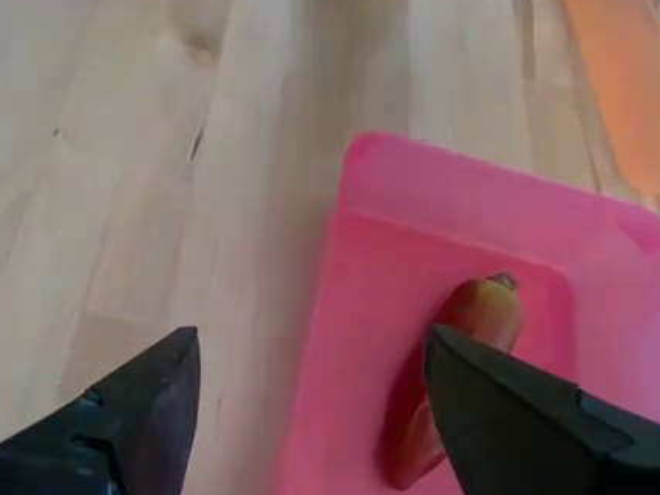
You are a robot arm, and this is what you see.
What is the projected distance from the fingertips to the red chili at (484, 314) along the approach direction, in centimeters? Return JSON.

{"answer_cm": 14.7}

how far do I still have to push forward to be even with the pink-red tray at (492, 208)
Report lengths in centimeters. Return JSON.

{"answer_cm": 19.1}

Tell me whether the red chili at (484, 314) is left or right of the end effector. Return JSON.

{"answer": "right"}

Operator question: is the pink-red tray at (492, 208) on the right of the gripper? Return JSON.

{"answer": true}

